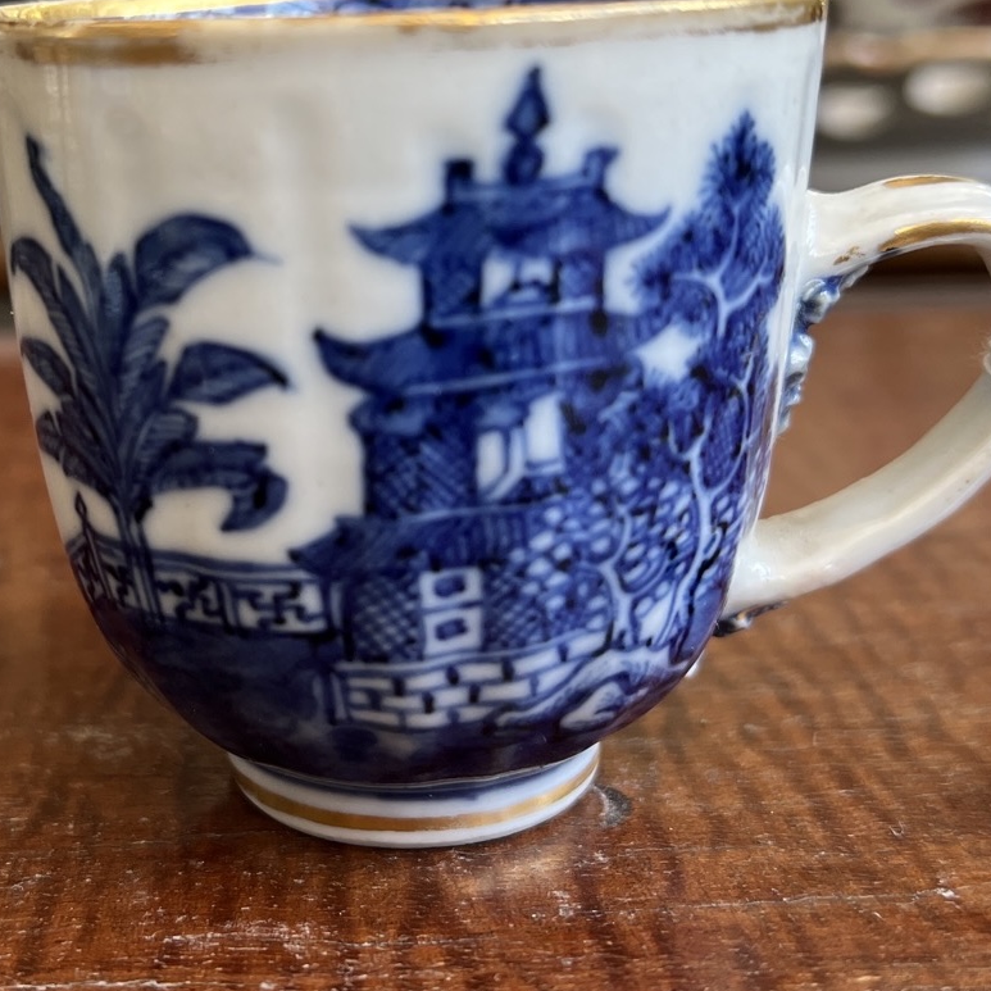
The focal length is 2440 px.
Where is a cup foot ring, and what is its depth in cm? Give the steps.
Location: (417, 804)
Edge pixels: (258, 807), (590, 785)
Apparent size = sqrt((590 - 258)**2 + (807 - 785)**2) = 333 px
True size ~ 2.7 cm
Depth = focal length * true size / apparent size = 2440 * 2.7 / 333 = 19.8 cm
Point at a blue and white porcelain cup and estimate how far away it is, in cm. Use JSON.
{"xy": [454, 357], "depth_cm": 17.7}
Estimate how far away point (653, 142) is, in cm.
17.8
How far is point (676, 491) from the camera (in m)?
0.188
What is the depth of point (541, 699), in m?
0.190
